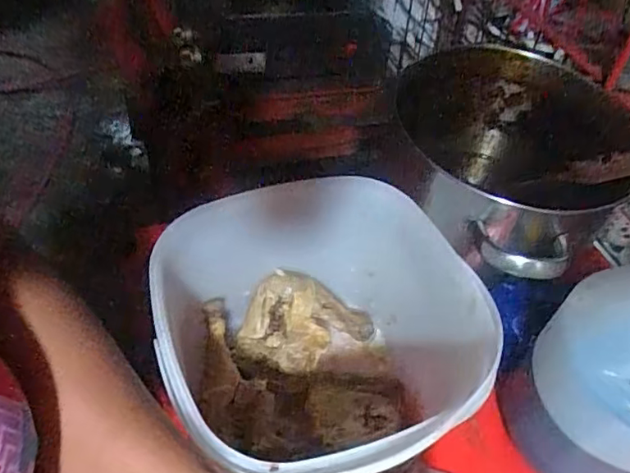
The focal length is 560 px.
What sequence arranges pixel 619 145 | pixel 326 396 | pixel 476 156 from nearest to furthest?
pixel 326 396, pixel 619 145, pixel 476 156

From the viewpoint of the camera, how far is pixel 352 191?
460 millimetres

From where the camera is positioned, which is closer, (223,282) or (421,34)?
(223,282)

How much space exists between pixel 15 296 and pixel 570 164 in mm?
579

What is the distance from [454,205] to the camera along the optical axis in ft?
1.581

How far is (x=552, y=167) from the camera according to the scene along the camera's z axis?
2.150ft

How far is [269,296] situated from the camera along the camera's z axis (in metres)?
0.505

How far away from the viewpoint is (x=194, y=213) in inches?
16.60

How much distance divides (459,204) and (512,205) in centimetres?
4.5

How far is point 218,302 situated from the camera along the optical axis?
48.7 cm

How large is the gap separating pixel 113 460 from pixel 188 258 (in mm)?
206

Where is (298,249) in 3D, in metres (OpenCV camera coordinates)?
(-0.015, 0.012, 0.510)

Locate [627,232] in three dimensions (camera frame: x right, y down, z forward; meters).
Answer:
(0.430, -0.005, 0.750)

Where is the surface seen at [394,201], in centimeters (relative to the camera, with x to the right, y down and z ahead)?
(6.5, -2.8, 45.1)

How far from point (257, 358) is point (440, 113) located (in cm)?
37.6

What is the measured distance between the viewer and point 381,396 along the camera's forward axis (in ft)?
1.598

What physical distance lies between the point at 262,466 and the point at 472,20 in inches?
31.15

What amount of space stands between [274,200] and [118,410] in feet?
0.683

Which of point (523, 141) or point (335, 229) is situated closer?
point (335, 229)

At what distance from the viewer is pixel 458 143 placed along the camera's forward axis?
70.1 cm

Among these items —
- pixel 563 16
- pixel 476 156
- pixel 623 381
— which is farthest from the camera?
pixel 563 16

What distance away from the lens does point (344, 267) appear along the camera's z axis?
530mm

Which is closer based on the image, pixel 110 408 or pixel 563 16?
pixel 110 408
